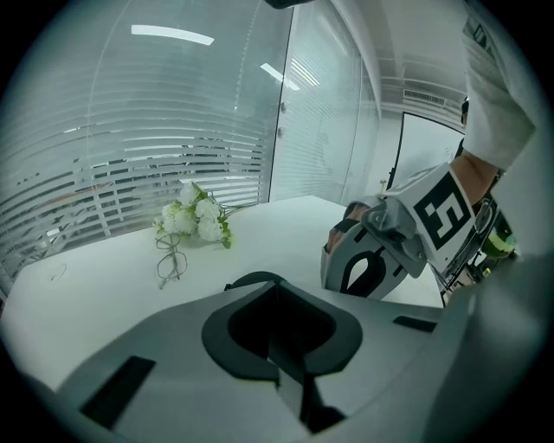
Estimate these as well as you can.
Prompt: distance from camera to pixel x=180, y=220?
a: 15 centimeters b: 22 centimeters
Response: b: 22 centimeters

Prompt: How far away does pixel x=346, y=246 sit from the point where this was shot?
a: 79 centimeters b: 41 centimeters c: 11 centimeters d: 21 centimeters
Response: c: 11 centimeters

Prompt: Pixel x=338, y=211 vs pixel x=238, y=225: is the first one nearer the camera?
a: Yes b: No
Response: b: No

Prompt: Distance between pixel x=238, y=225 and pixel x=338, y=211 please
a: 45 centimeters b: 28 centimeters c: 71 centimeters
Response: a: 45 centimeters

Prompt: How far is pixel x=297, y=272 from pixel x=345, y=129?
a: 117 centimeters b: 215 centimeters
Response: a: 117 centimeters

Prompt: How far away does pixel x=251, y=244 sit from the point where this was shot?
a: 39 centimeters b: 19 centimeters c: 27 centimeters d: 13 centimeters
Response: c: 27 centimeters

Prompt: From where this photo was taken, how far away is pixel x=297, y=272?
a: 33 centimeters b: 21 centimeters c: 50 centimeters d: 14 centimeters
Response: b: 21 centimeters

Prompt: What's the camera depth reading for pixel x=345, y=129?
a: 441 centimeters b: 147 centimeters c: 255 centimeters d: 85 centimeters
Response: d: 85 centimeters

